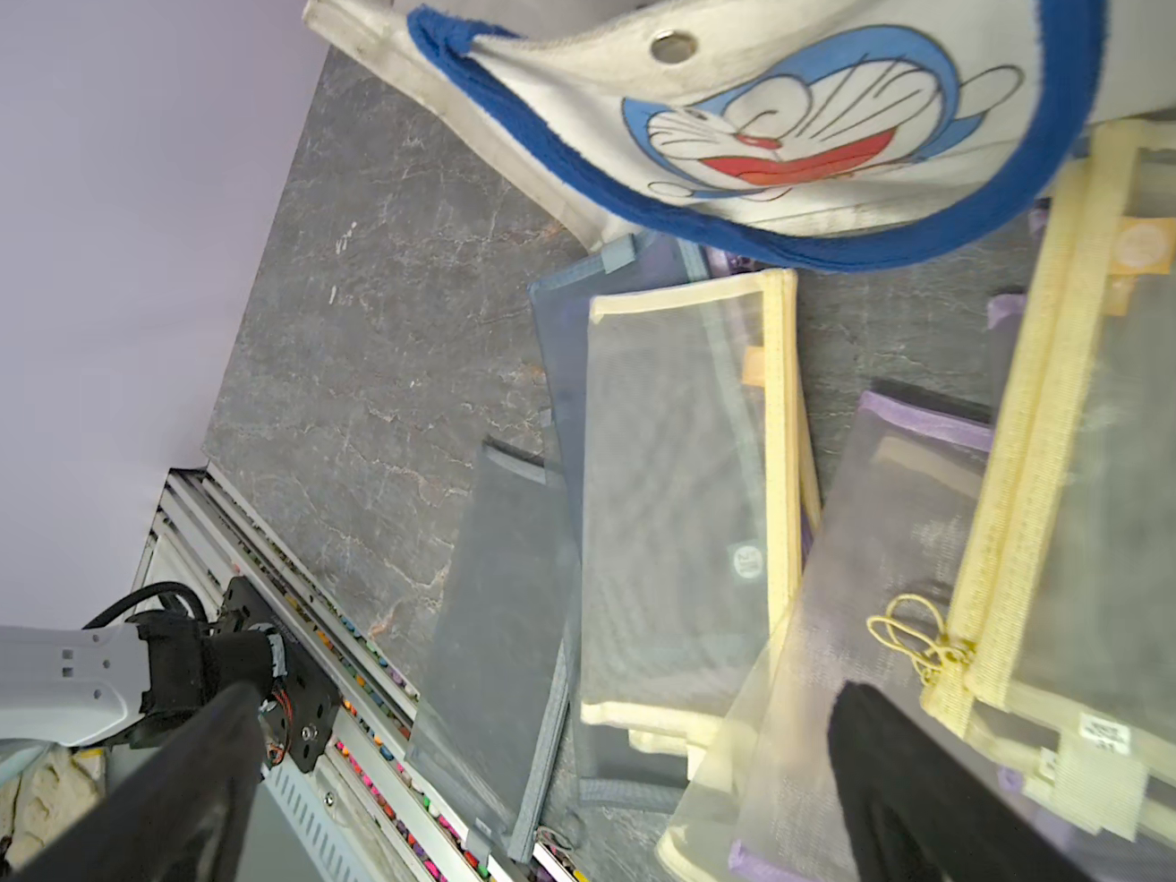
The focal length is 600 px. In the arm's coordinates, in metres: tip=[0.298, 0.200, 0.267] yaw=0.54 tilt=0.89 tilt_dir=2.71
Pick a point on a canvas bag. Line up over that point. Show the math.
Canvas bag: pixel (900, 44)
Where the gripper would land: (839, 601)
Gap right in the image ~ 0.058 m
Gap up in the image ~ 0.153 m
Image right, in the arm's axes = (cos(yaw), sin(yaw)) = (cos(0.54), sin(0.54)) = (0.858, 0.514)
Image up, in the arm's axes = (-sin(yaw), cos(yaw)) = (-0.514, 0.858)
Move = gap right * image right + gap up * image up = 0.058 * (0.858, 0.514) + 0.153 * (-0.514, 0.858) = (-0.029, 0.161) m
Goal = tip + move = (0.298, 0.200) + (-0.029, 0.161) = (0.269, 0.361) m
Distance to move = sqrt((-0.029)**2 + 0.161**2) = 0.164 m
Already lined up (within 0.02 m)? 0.164 >= 0.02, so no
